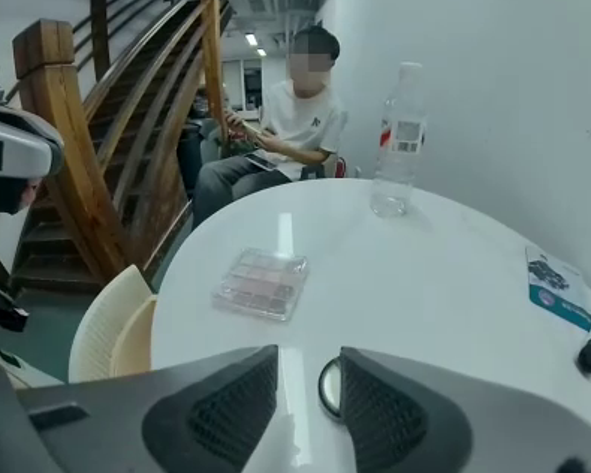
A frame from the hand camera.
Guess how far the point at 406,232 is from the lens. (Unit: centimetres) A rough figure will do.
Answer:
32 cm.
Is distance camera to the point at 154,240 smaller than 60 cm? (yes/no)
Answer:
No.
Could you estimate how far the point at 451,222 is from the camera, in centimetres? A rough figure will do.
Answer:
34 cm.
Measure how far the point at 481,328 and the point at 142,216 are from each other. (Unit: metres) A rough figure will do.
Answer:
1.54 m.
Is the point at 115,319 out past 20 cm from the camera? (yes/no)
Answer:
Yes.
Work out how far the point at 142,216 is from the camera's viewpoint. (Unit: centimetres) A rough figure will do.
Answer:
123 cm.
